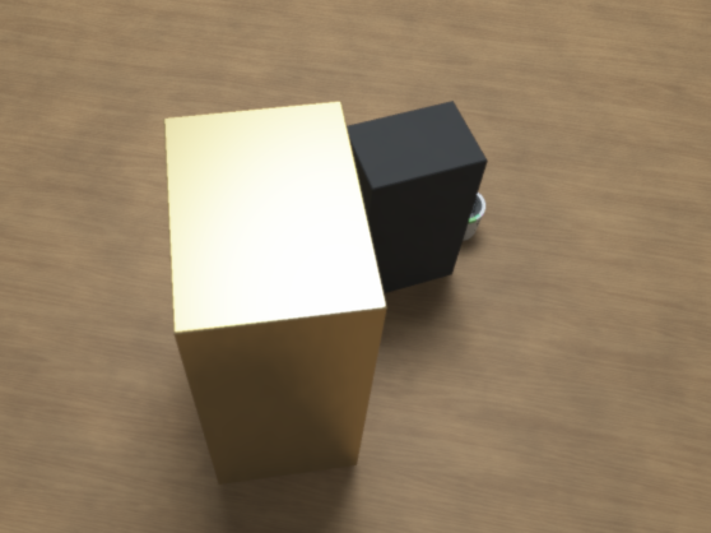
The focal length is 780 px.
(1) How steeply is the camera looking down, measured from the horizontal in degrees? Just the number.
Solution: 58
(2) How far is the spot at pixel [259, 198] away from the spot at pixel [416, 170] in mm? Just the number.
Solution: 153
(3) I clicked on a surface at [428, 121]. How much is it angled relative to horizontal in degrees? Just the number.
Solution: 0
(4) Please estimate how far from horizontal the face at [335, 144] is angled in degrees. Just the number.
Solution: 0
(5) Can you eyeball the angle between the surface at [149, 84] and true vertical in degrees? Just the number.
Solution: 90
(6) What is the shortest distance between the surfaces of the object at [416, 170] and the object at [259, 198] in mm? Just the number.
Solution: 23
